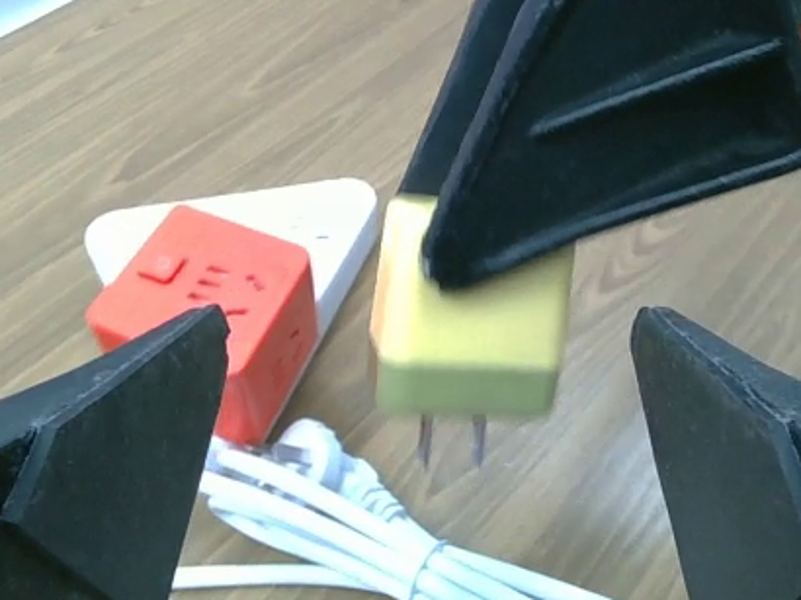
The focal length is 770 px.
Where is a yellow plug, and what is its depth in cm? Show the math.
Location: (475, 352)
Edges: (372, 320), (564, 345)
Size in pixels = √((564 − 372)² + (345 − 320)²) = 194 px
Physical size ≈ 4.3 cm
Depth = focal length × physical size ÷ size in pixels = 770 × 4.3 ÷ 194 = 17.1 cm
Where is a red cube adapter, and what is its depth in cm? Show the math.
Location: (202, 260)
Edges: (139, 251), (299, 371)
Size in pixels = √((299 − 139)² + (371 − 251)²) = 200 px
Physical size ≈ 7.5 cm
Depth = focal length × physical size ÷ size in pixels = 770 × 7.5 ÷ 200 = 28.9 cm
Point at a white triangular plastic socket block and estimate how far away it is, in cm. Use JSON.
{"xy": [327, 217], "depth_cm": 36.8}
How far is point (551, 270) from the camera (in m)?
0.17
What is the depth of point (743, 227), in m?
0.38
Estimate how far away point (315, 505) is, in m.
0.26
